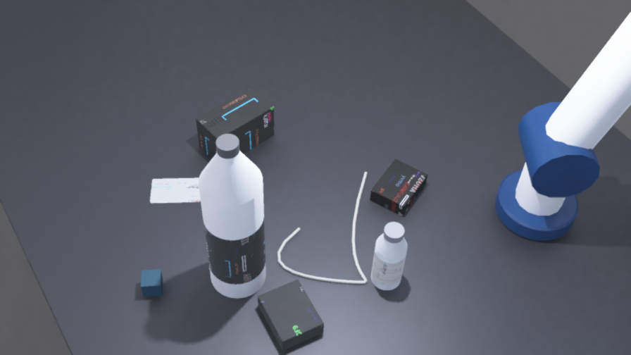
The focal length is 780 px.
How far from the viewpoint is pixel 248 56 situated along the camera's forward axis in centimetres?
158.9

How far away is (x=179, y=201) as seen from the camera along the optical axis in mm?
1341

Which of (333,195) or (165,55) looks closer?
(333,195)

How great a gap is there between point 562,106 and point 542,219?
216 millimetres

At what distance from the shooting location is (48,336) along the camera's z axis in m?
2.05

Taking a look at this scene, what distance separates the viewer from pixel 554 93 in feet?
5.07

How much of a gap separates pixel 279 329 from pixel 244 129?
1.258 feet

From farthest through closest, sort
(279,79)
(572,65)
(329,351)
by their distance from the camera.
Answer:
1. (572,65)
2. (279,79)
3. (329,351)

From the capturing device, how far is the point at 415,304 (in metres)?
1.22

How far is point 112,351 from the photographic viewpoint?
3.796 feet

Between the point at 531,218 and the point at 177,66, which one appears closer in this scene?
the point at 531,218

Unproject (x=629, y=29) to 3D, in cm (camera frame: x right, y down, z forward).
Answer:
(41.9, -19.8, 104.3)

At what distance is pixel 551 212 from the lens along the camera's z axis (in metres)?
1.30

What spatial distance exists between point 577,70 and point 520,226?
168.0 cm

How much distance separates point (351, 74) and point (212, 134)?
35.7cm

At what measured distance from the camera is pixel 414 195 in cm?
134.3

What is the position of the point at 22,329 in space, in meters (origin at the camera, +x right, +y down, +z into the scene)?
(-0.773, 0.401, 2.065)

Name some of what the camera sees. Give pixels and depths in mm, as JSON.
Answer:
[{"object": "card", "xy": [175, 190], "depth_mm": 1357}, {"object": "bottle", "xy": [233, 220], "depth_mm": 1068}, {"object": "box", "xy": [398, 187], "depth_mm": 1339}]
